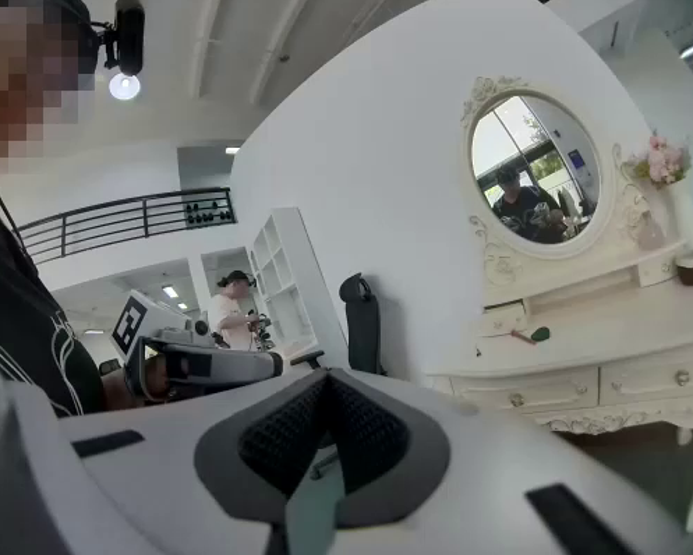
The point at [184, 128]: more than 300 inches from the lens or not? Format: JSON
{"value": false}
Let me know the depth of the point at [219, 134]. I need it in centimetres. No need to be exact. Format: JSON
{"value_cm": 400}
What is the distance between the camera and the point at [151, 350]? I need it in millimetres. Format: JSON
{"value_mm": 142}
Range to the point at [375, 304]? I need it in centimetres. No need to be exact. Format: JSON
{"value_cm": 111}
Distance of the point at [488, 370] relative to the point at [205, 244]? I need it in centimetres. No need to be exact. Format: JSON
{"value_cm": 406}
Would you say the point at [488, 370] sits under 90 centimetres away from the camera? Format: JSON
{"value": true}
